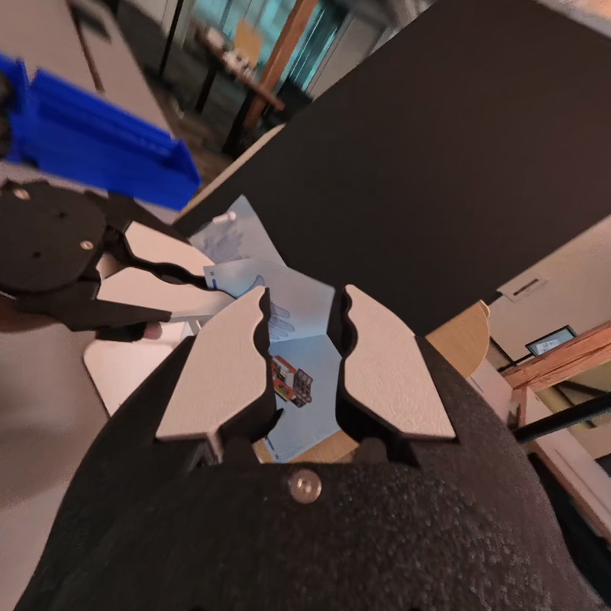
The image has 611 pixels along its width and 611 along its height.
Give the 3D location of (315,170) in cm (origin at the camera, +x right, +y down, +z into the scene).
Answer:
(1.1, -14.6, 27.9)

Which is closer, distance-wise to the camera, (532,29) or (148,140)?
(532,29)

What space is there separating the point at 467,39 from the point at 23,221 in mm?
407

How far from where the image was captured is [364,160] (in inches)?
10.30

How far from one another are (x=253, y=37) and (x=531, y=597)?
12.059 feet

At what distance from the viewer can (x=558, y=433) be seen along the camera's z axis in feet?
4.47

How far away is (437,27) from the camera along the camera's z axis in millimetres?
272

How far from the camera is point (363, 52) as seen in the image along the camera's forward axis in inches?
166.43

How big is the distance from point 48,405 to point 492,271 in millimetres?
470

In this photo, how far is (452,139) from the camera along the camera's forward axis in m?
0.24

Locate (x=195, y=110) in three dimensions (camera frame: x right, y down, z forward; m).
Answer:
(-1.477, -2.612, 3.435)

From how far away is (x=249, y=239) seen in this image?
0.28 m

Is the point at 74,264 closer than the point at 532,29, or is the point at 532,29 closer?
the point at 74,264

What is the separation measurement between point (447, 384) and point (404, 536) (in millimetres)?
43

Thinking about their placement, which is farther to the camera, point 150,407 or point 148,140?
point 148,140

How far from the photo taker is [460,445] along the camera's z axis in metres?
0.06

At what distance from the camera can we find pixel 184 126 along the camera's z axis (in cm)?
295.6

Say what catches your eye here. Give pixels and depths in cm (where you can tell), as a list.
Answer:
- booklet [304, 423]: 22.5 cm
- blue bin [82, 132]
